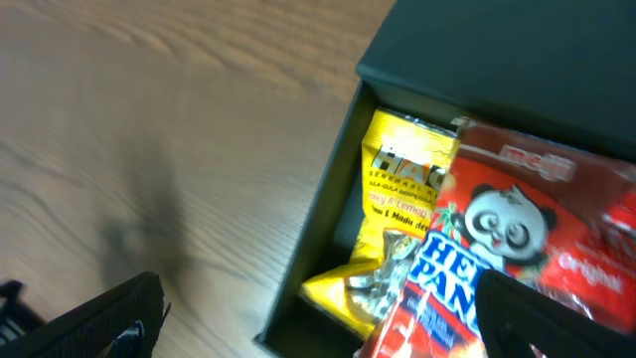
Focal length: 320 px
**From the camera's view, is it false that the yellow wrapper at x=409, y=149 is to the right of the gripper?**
No

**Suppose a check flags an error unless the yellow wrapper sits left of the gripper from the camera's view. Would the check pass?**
No

